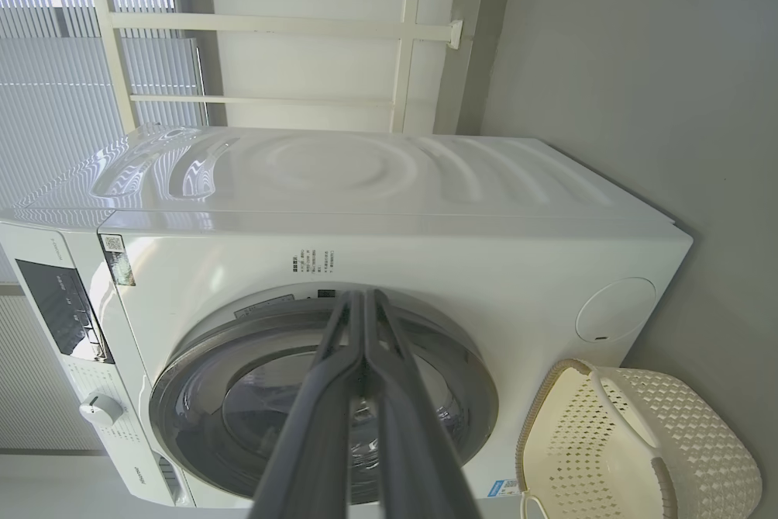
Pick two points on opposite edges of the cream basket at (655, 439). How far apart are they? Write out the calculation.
Real size ≈ 26.6 cm
Endpoints: (520, 439), (738, 439)
Size in pixels = 738 − 520 = 218 px
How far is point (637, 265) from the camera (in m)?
0.436
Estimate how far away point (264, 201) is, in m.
0.449
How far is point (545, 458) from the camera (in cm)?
58.6
